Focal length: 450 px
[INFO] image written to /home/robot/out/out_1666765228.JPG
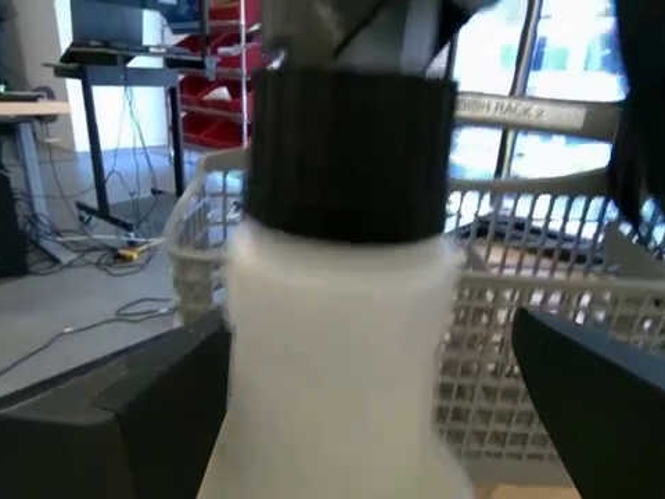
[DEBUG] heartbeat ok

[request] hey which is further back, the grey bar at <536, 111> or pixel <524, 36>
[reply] Pixel <524, 36>
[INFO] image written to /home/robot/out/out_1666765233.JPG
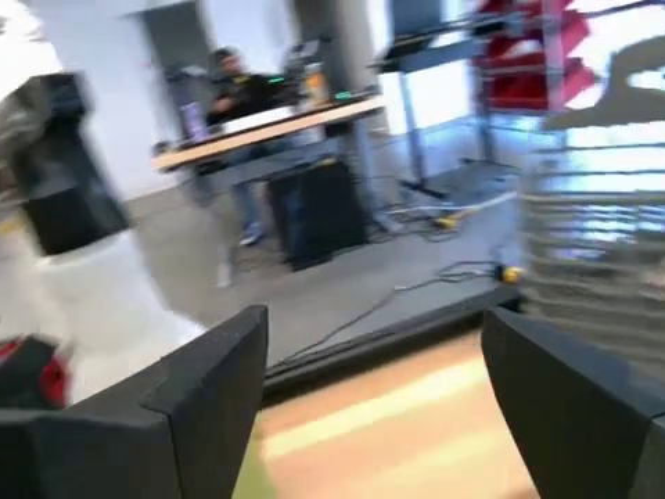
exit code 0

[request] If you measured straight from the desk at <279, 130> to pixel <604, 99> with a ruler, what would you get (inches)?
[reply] About 76.6 in
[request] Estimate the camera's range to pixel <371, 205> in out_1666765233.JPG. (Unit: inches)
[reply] About 105.9 in
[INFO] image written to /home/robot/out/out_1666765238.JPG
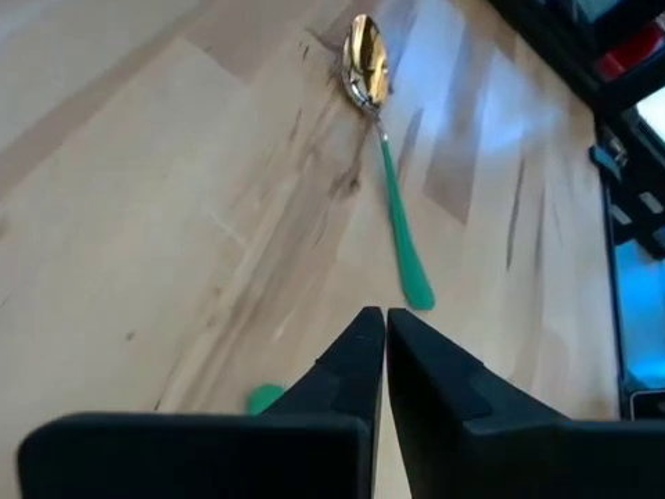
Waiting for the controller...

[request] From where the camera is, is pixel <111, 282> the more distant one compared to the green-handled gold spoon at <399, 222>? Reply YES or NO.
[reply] NO
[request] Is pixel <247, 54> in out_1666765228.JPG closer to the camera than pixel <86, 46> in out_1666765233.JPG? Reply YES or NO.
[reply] YES
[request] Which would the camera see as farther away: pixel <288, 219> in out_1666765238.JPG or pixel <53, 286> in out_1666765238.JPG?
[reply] Pixel <288, 219> in out_1666765238.JPG
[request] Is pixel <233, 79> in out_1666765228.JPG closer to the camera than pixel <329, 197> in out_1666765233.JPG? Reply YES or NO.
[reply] NO
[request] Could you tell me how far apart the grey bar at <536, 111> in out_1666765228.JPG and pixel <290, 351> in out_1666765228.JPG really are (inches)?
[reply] About 9.0 in
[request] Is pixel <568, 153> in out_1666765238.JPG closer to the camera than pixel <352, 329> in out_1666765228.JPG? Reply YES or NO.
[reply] NO
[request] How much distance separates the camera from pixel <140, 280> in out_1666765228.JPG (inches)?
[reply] About 80.2 in
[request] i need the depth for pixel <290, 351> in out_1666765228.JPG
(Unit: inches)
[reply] About 3.4 in
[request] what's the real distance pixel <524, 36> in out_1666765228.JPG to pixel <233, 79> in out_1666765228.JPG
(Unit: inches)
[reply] About 81.8 in
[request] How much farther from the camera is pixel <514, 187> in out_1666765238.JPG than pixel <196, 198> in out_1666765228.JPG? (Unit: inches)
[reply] 5.9 in
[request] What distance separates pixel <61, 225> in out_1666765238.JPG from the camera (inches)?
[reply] About 6.7 in
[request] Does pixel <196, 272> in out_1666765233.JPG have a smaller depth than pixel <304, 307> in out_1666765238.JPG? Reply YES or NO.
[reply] NO
